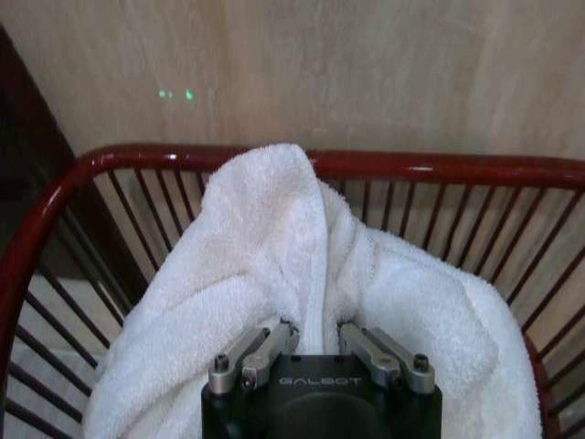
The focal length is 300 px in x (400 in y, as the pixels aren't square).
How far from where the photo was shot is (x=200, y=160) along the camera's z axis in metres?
0.242

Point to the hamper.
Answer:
[55, 210]

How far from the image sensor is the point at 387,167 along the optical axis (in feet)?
0.708

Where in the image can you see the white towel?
[274, 265]
